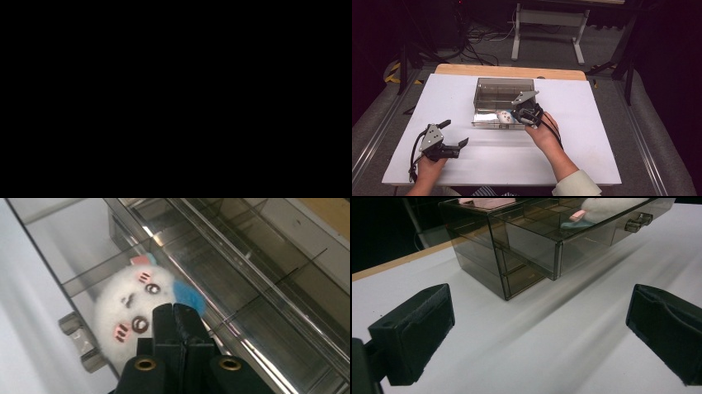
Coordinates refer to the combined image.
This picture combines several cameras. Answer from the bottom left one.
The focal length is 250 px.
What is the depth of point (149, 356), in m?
0.075
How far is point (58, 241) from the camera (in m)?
0.265
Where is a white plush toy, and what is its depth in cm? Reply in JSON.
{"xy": [132, 313], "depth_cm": 11.8}
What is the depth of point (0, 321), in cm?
22.0
